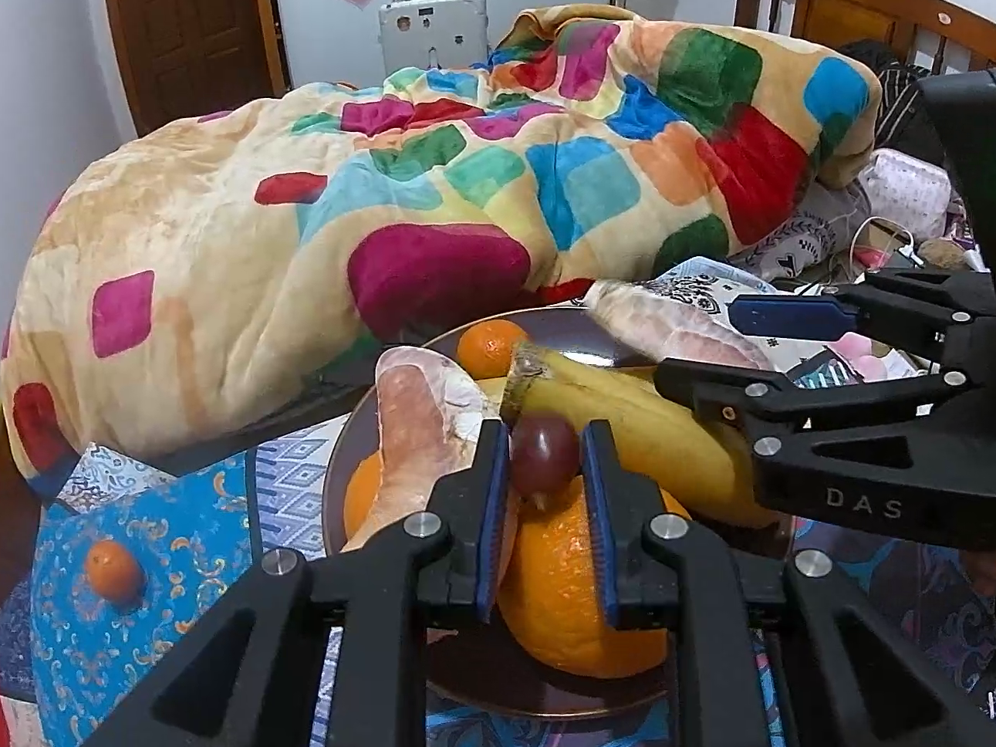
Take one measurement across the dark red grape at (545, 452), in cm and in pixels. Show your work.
Actual size ~ 2.2 cm
Endpoints: (545, 415), (545, 495)
Size in the image = 495 - 415 = 80 px
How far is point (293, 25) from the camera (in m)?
1.37
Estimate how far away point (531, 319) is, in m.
0.25
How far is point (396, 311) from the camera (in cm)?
35.7
